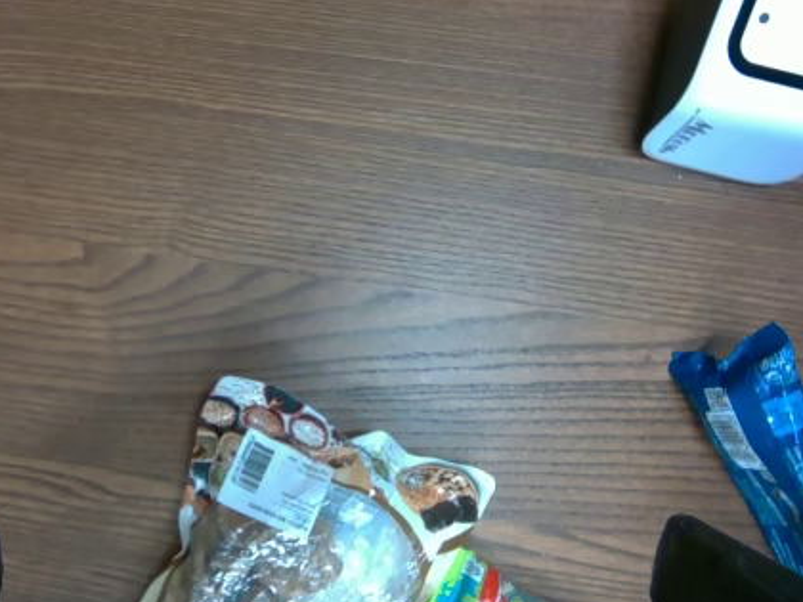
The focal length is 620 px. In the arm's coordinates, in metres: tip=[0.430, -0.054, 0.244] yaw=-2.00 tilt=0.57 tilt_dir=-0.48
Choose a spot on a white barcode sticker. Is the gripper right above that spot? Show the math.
White barcode sticker: at (274, 488)
Going straight down, the gripper lands at: (303, 445)
Error right in the image ≈ -0.015 m
Error up in the image ≈ -0.021 m
Image right, in the arm's axes = (cos(yaw), sin(yaw)) = (cos(-2.00), sin(-2.00)) = (-0.416, -0.909)
Image up, in the arm's axes = (-sin(yaw), cos(yaw)) = (0.909, -0.416)
Move = error right × image right + error up × image up = -0.015 × (-0.416, -0.909) + (-0.021) × (0.909, -0.416) = (-0.013, 0.022) m
Goal = tip + move = (0.430, -0.054) + (-0.013, 0.022) = (0.417, -0.032) m
Distance to move = √((-0.013)² + 0.022²) = 0.026 m
Lined up (within 0.02 m)? 0.026 ≥ 0.02, so no
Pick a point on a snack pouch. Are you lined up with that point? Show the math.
Snack pouch: at (325, 518)
Going straight down, the gripper lands at: (303, 445)
Error right in the image ≈ 0.011 m
Error up in the image ≈ -0.036 m
Image right, in the arm's axes = (cos(yaw), sin(yaw)) = (cos(-2.00), sin(-2.00)) = (-0.416, -0.909)
Image up, in the arm's axes = (-sin(yaw), cos(yaw)) = (0.909, -0.416)
Move = error right × image right + error up × image up = 0.011 × (-0.416, -0.909) + (-0.036) × (0.909, -0.416) = (-0.037, 0.005) m
Goal = tip + move = (0.430, -0.054) + (-0.037, 0.005) = (0.393, -0.049) m
Distance to move = √((-0.037)² + 0.005²) = 0.037 m
Lined up (within 0.02 m)? 0.037 ≥ 0.02, so no
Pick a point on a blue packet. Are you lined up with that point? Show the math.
Blue packet: at (746, 398)
Going straight down, the gripper lands at: (303, 445)
Error right in the image ≈ 0.221 m
Error up in the image ≈ 0.024 m
Image right, in the arm's axes = (cos(yaw), sin(yaw)) = (cos(-2.00), sin(-2.00)) = (-0.416, -0.909)
Image up, in the arm's axes = (-sin(yaw), cos(yaw)) = (0.909, -0.416)
Move = error right × image right + error up × image up = 0.221 × (-0.416, -0.909) + 0.024 × (0.909, -0.416) = (-0.070, -0.211) m
Goal = tip + move = (0.430, -0.054) + (-0.070, -0.211) = (0.360, -0.265) m
Distance to move = √((-0.070)² + (-0.211)²) = 0.222 m
Lined up (within 0.02 m)? 0.222 ≥ 0.02, so no
